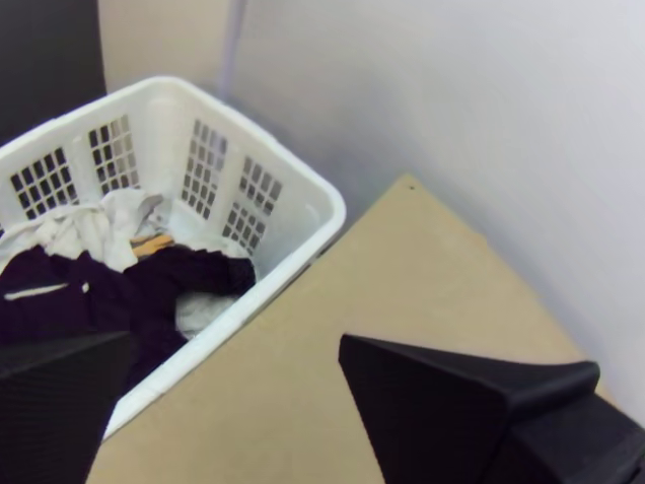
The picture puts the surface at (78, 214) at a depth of 48 cm.
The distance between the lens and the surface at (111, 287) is 43 cm.
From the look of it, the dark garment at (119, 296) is 43 cm from the camera.
